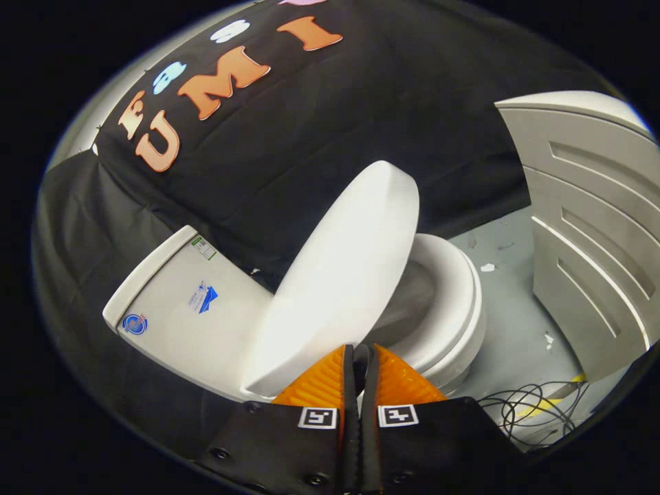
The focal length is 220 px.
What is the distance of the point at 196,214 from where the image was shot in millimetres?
1219

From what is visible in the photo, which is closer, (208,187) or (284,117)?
(284,117)

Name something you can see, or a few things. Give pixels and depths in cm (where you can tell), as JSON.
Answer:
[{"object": "toilet lid", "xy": [335, 282]}, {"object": "pale panelled door", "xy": [599, 240]}, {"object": "cistern", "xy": [187, 309], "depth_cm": 41.0}, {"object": "grey floor", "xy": [510, 330], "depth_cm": 49.9}, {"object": "seat", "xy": [455, 309], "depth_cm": 25.7}]

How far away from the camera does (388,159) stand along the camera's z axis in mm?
928

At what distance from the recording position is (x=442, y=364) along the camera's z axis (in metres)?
0.223

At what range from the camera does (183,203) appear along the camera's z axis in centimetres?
116.1

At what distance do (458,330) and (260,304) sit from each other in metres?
0.534

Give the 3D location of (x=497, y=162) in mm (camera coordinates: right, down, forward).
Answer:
(849, -524, 818)

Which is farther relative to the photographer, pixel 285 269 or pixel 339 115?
pixel 285 269

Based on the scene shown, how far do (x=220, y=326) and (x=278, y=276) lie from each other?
1096mm

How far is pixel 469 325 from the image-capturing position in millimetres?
239

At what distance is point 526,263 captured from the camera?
0.635m

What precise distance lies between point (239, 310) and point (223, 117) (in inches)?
39.68

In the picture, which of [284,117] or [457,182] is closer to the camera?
[284,117]

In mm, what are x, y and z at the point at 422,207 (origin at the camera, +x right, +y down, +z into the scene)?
(481, -243, 1078)

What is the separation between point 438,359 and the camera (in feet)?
0.736

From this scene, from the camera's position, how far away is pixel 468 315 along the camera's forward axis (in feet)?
0.791

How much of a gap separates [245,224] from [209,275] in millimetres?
780
